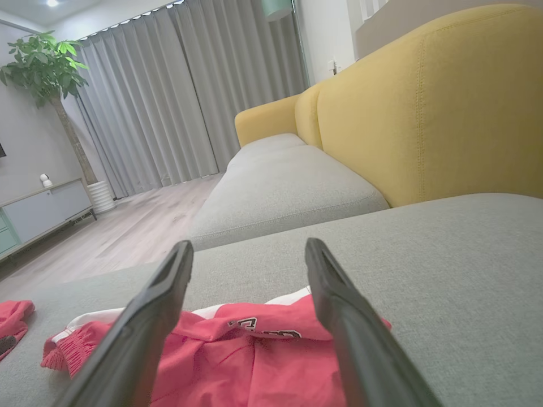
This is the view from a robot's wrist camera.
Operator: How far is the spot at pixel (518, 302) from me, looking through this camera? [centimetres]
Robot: 24.9 cm
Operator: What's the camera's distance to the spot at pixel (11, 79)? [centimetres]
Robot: 257.3 cm
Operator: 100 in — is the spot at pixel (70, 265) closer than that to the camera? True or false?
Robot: true
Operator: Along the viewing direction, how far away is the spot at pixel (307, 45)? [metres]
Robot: 3.092 m
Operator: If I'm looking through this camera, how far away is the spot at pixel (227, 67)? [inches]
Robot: 140.8 in
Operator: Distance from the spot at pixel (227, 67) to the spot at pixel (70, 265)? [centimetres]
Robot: 291.6 cm
